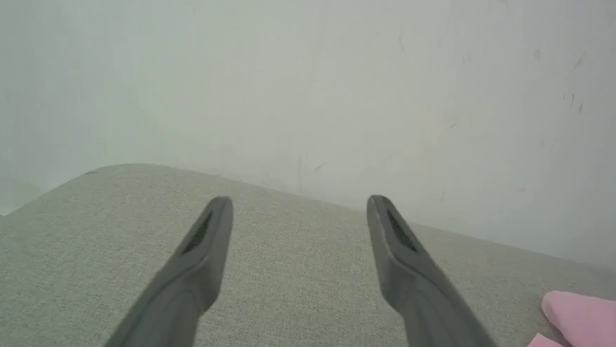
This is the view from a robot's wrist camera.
[request] What distance separates the point at column 348, row 49 from the camera? Answer in a sentence.
[reply] The point at column 348, row 49 has a depth from the camera of 0.533 metres.
[request] Say whether the point at column 544, row 103 sits closer to the lens than the point at column 125, row 147 does. True or false?
[reply] True.
[request] Tell me the distance from the camera to the point at column 33, row 49. Answer in a sentence.
[reply] From the lens, the point at column 33, row 49 is about 0.612 metres away.
